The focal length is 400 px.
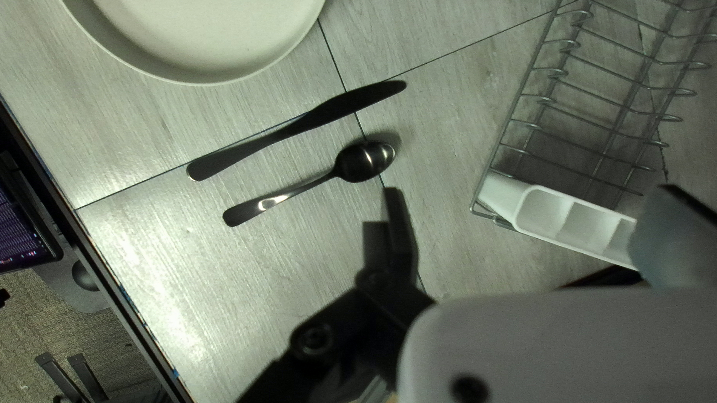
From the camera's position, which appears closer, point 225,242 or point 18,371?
point 225,242

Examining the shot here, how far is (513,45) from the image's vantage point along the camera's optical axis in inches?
16.34

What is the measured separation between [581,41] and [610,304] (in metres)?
0.429

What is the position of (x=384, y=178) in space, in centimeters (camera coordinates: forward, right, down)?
(43.9, 2.8, -2.5)

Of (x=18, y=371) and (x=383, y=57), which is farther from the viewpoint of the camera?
(x=18, y=371)

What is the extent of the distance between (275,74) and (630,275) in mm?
469

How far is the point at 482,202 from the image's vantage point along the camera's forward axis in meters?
0.442

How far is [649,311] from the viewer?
0.079 metres

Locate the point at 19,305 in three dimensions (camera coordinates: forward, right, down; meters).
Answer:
(1.291, -1.086, 0.333)

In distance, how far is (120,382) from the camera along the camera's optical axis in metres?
1.407

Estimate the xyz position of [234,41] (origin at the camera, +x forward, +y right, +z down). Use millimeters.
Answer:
(385, -118, -153)

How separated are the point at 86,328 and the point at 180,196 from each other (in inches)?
48.59

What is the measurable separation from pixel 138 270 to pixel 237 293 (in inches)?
4.21

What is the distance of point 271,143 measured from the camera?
41.4cm

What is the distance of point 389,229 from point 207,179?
0.340 metres

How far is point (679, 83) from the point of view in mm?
444

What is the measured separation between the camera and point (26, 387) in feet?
4.520

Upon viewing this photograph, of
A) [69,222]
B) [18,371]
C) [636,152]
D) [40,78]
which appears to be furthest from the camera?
[18,371]

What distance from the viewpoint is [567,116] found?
0.439 m

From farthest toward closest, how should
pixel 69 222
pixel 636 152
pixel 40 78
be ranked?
pixel 636 152 → pixel 69 222 → pixel 40 78

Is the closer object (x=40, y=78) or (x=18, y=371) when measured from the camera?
(x=40, y=78)

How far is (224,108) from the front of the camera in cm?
40.1

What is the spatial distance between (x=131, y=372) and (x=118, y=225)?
1.250 metres
